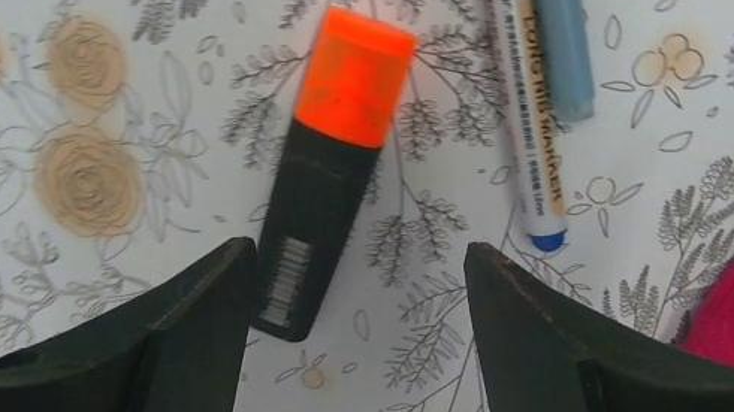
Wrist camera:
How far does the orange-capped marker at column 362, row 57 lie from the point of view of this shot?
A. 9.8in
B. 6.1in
B
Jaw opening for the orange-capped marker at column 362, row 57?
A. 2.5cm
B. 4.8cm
A
